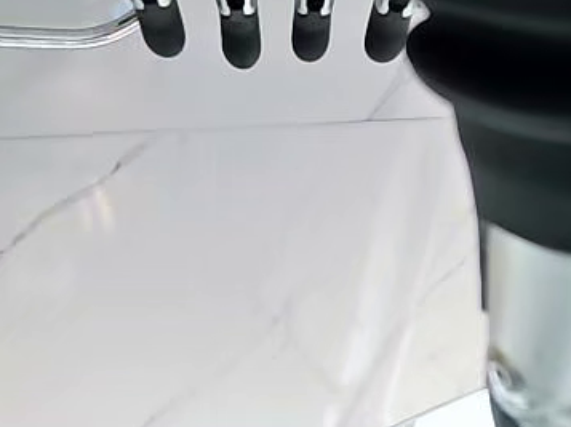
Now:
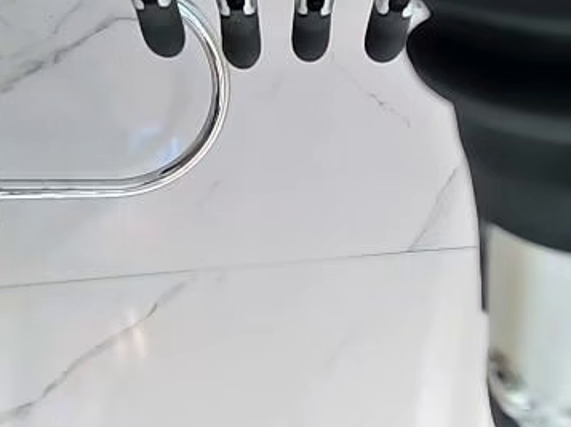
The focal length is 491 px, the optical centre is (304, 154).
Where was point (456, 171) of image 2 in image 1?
hidden
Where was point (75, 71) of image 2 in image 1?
out of view
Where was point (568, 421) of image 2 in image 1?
on the gripper
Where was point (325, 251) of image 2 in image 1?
[288, 118]
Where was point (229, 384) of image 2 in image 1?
[194, 238]
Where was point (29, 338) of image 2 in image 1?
out of view
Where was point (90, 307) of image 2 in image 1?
[52, 163]
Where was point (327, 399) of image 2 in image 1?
[285, 252]
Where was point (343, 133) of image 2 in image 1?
out of view
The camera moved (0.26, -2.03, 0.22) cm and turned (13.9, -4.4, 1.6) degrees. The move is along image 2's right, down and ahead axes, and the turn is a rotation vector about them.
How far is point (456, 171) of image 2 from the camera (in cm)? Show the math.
Same point in image 1: hidden, so can't triangulate
Depth ≈ 83.2 cm
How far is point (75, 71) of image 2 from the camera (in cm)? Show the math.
Same point in image 1: out of view, so can't triangulate
Depth ≈ 55.5 cm
